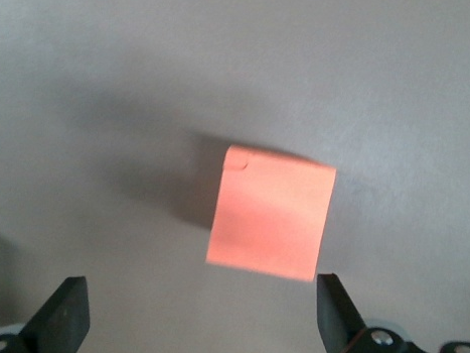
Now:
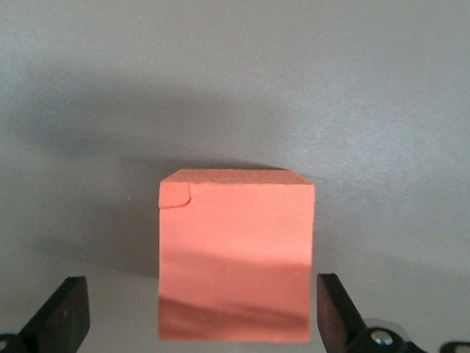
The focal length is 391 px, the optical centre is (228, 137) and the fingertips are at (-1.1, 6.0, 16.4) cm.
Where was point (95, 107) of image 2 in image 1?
[173, 87]
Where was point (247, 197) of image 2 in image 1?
[286, 170]
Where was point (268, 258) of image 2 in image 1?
[294, 218]
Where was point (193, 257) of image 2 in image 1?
[241, 207]
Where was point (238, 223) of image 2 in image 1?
[277, 188]
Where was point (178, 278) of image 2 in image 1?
[228, 221]
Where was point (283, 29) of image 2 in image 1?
[328, 51]
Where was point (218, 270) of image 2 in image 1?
[257, 220]
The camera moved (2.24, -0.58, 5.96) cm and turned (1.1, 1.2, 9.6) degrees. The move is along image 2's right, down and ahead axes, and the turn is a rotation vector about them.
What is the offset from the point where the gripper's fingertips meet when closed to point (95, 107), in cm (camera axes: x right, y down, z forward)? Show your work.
In image 1: (173, 87)
Lens distortion: small
Corrected for the turn = (173, 87) rotated by (-1.1, -1.2, -9.6) degrees = (158, 105)
Shift in x = 158 - 95 = 63 px
Pixels from centre = 158 - 228 = -70 px
Depth = (focal length · move right - pixels from centre · move ahead) / shift = (391 · 2.24 - (-70) · 5.96) / 63 = (875.84 - (-417.2)) / 63 = 1293.04 / 63 = 20.5 cm
Right of the camera = (x - centre x) · depth / focal length = (95 - 228) · 20.5 / 391 = -7.0 cm
Down from the camera = (y - centre y) · depth / focal length = (107 - 137) · 20.5 / 391 = -1.6 cm
From the fingertips = (right, down, depth) - fingertips = (-7.0, -1.6, 20.5) - (-1.1, 6.0, 16.4) = (-5.9, -7.6, 4.1) cm
Is that point where the fingertips would close? no
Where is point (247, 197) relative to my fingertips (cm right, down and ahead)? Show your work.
In image 1: (286, 170)
Lens distortion: small
Corrected for the turn = (286, 170) rotated by (-1.1, -1.2, -9.6) degrees = (283, 168)
Shift in x = 283 - 247 = 36 px
Pixels from centre = 283 - 228 = 55 px
Depth = (focal length · move right - pixels from centre · move ahead) / shift = (391 · 2.24 - 55 · 5.96) / 36 = (875.84 - 327.8) / 36 = 548.04 / 36 = 15.2 cm
Right of the camera = (x - centre x) · depth / focal length = (247 - 228) · 15.2 / 391 = 0.7 cm
Down from the camera = (y - centre y) · depth / focal length = (197 - 137) · 15.2 / 391 = 2.3 cm
From the fingertips = (right, down, depth) - fingertips = (0.7, 2.3, 15.2) - (-1.1, 6.0, 16.4) = (1.8, -3.7, -1.2) cm
Is that point where the fingertips would close? no
